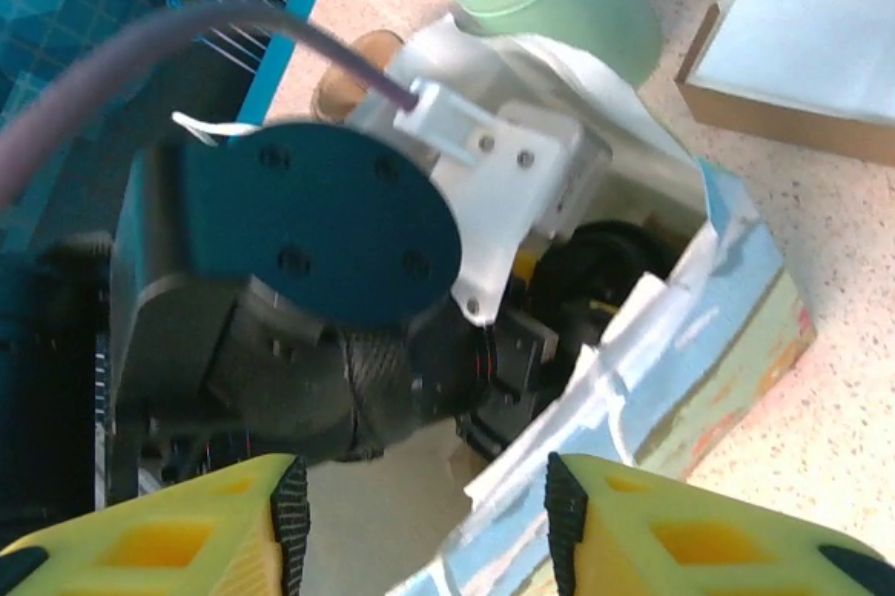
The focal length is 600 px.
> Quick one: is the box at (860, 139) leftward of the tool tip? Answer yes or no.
no
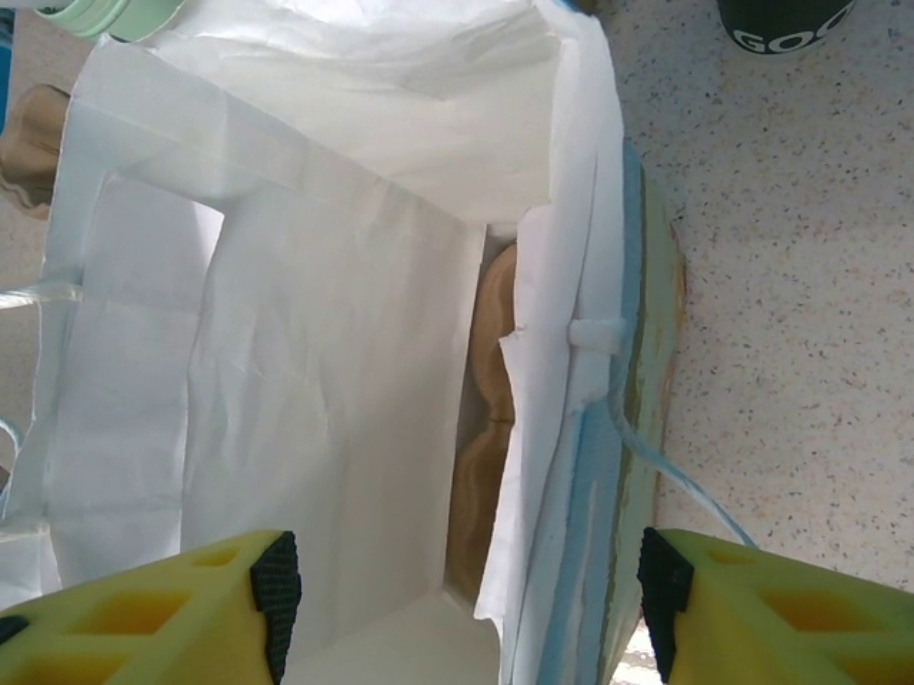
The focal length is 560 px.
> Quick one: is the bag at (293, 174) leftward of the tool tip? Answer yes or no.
yes
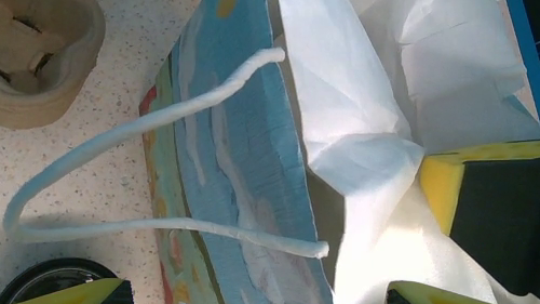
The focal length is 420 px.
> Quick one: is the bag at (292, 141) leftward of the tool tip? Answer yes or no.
no
